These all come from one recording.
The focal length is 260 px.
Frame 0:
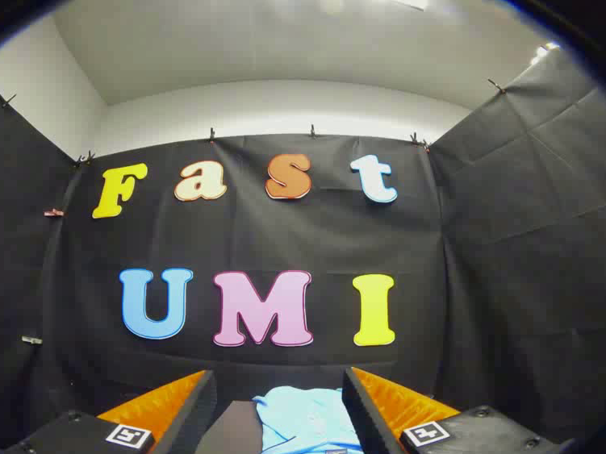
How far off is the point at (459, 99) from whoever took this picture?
211.1 cm
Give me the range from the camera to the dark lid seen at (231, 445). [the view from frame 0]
25.5 cm
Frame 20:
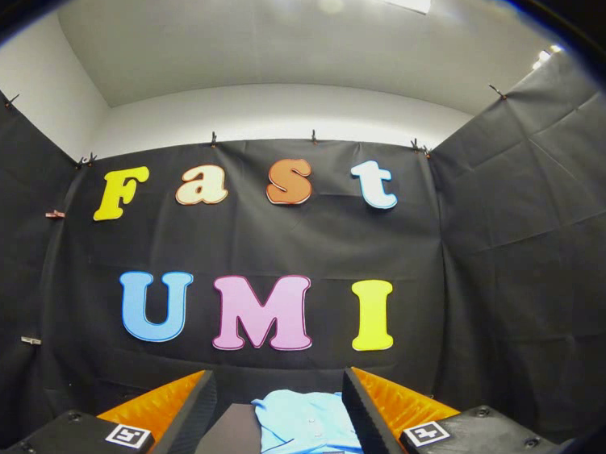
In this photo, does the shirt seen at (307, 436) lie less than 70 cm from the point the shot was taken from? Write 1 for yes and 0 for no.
1
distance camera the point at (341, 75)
195.1 cm
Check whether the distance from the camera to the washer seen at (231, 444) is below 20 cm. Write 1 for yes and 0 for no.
0
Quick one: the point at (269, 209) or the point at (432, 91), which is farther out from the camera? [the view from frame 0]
The point at (432, 91)
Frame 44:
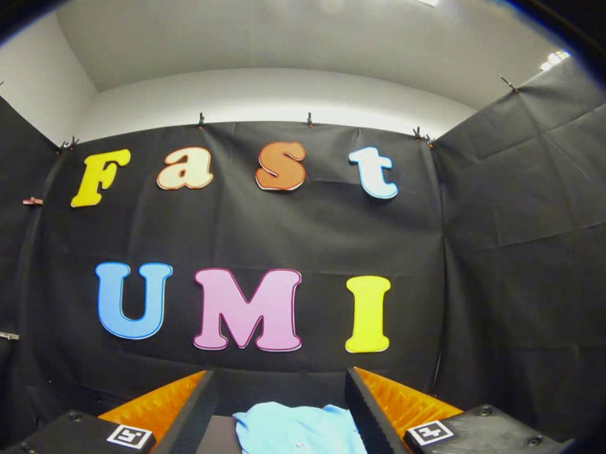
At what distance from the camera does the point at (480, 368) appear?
60.8 cm
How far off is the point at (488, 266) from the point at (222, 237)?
94.3 cm
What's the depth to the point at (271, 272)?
84.7 cm
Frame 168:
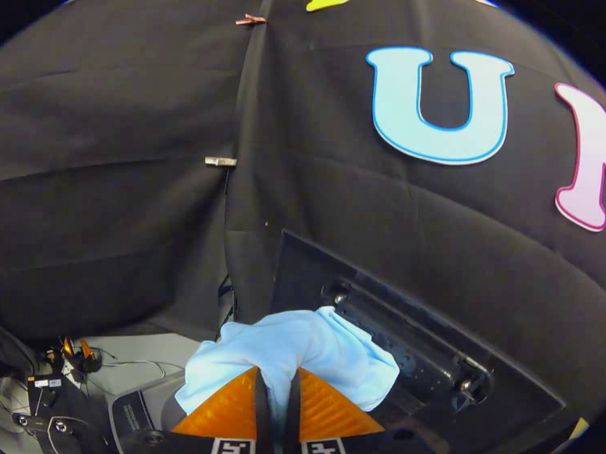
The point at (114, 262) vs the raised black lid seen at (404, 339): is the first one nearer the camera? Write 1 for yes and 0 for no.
0
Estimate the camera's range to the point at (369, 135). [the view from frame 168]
54.8 cm
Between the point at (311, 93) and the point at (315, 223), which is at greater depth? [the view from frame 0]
The point at (311, 93)
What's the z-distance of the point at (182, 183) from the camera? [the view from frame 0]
107.6 cm
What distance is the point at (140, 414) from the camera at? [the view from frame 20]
6.6 cm
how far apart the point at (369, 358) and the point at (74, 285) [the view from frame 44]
114.1 cm
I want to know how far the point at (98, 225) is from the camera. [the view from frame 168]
63.5 cm
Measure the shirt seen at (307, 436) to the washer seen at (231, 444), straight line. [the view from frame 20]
12.7 cm
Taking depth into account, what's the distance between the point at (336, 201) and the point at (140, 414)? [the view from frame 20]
108.6 cm
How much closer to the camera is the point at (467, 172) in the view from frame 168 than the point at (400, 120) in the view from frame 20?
153.7 cm
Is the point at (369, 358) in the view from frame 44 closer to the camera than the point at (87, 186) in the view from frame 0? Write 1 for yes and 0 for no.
1
